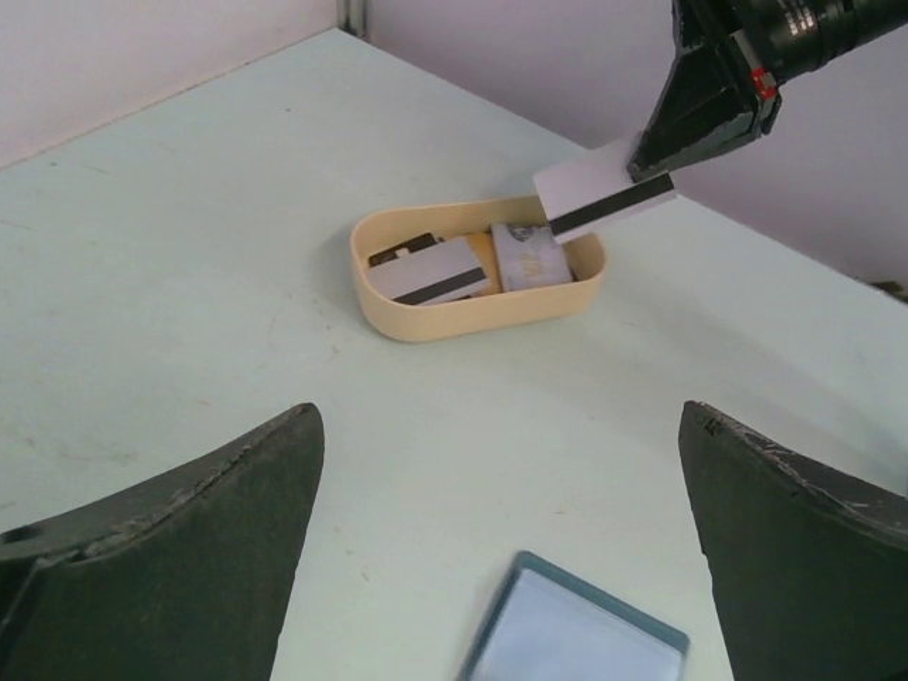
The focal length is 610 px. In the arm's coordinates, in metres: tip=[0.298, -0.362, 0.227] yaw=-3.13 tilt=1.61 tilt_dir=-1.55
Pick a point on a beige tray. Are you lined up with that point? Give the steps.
Beige tray: at (409, 322)
Spot straight below the gripper: (427, 655)
Error right in the picture ≈ -0.032 m
Error up in the picture ≈ 0.197 m
Picture right, in the arm's axes = (cos(yaw), sin(yaw)) = (cos(-3.13), sin(-3.13)) = (-1.000, -0.012)
Picture up, in the arm's axes = (-sin(yaw), cos(yaw)) = (0.012, -1.000)
Move = error right × picture right + error up × picture up = -0.032 × (-1.000, -0.012) + 0.197 × (0.012, -1.000) = (0.034, -0.197) m
Goal = tip + move = (0.298, -0.362) + (0.034, -0.197) = (0.332, -0.559) m
Length of the move = √(0.034² + (-0.197)²) = 0.200 m
Lined up (within 0.02 m)? 0.200 ≥ 0.02, so no
